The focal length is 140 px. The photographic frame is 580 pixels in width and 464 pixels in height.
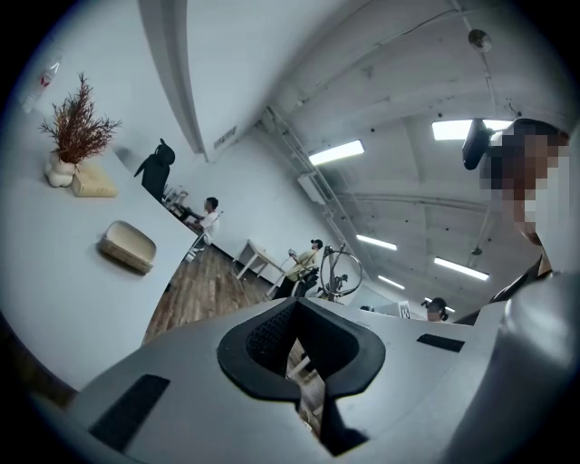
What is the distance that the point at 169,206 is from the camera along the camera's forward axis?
173.7cm

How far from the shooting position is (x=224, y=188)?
2.810 meters

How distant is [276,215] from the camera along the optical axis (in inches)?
140.41

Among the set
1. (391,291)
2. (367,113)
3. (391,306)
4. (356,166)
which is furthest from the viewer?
(391,291)

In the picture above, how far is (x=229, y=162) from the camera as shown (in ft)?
8.942

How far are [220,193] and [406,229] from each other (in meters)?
4.634

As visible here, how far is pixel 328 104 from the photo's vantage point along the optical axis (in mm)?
1708

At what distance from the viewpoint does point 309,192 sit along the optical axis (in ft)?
11.893

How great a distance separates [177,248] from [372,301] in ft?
20.315

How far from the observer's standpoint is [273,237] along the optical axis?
3.676 metres

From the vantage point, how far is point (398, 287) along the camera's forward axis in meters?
4.728

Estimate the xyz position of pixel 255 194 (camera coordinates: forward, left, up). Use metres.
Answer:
(3.180, 0.941, 0.863)

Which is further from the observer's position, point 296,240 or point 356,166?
point 296,240

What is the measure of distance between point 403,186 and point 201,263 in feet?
12.687

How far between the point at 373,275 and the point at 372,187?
434.4cm

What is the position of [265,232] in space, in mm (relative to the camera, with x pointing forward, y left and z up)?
(3539, 739, -57)

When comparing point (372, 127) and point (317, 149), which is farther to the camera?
point (317, 149)
